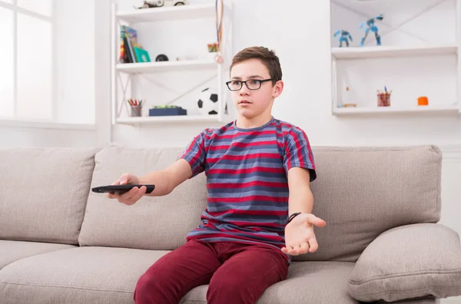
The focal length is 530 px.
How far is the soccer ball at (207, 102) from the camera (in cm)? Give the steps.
Opposite edges: (207, 87), (207, 114)
Physical span: about 16.9 cm
Apparent span = 114 - 87 = 27 px
Depth = focal length * physical span / apparent span = 530 * 16.9 / 27 = 331.7 cm
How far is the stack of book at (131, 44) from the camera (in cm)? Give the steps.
Opposite edges: (125, 25), (125, 63)
Physical span: about 24.6 cm
Apparent span = 63 - 25 = 38 px
Depth = focal length * physical span / apparent span = 530 * 24.6 / 38 = 343.1 cm
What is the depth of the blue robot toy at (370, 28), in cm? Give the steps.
Opposite edges: (379, 14), (379, 45)
Physical span: about 17.8 cm
Apparent span = 45 - 14 = 31 px
Depth = focal length * physical span / apparent span = 530 * 17.8 / 31 = 304.3 cm
